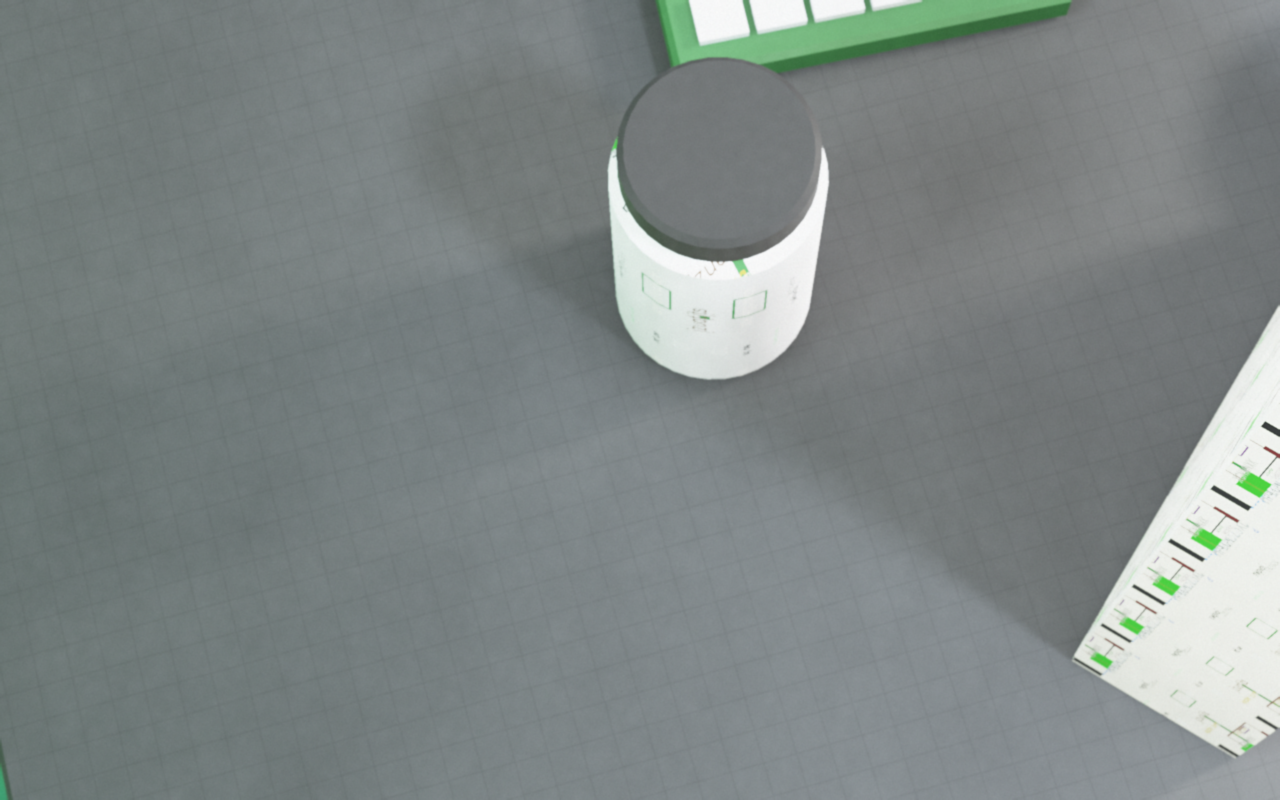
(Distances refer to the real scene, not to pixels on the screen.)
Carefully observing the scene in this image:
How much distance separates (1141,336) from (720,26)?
0.166 metres

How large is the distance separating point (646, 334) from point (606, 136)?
3.19 inches

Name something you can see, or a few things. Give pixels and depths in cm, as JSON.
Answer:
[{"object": "jar", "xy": [716, 215], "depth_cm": 67.0}]

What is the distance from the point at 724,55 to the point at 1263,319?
0.190 m

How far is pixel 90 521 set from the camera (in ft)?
2.525

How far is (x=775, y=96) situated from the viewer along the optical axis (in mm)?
680

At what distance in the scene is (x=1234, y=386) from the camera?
75.9cm

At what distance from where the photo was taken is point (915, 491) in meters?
0.769

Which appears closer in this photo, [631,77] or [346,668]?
[346,668]

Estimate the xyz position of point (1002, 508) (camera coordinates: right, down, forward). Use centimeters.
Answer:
(11.2, 3.3, 76.7)

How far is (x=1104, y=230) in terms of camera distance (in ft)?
2.601

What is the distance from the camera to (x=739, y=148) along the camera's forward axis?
67.5 centimetres

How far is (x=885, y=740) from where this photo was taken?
747 millimetres

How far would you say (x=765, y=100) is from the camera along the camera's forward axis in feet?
2.229

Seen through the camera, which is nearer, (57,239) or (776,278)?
(776,278)

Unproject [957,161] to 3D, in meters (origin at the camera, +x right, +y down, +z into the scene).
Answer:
(0.102, -0.077, 0.800)

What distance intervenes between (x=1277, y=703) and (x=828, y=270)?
0.205 m

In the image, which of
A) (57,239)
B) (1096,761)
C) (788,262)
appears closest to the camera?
(788,262)
